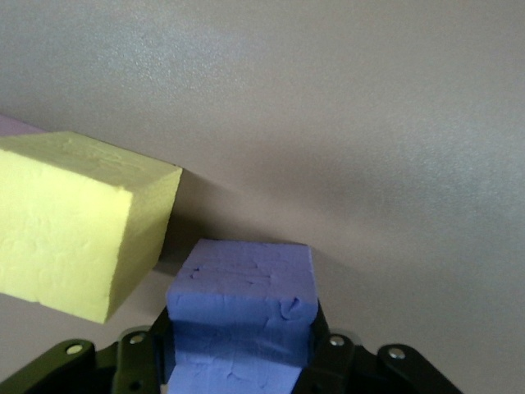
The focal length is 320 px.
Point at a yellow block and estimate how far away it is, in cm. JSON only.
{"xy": [86, 203], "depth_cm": 11.6}
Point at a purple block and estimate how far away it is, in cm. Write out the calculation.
Position in the image: (243, 297)
Opposite edges: (170, 316), (314, 316)
Size in pixels = 314 - 170 = 144 px
Actual size ≈ 5.9 cm
Distance = focal length × actual size / size in pixels = 320 × 5.9 / 144 = 13.1 cm
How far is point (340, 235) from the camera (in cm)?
17.7
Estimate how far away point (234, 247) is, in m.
0.17
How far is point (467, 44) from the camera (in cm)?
15.0
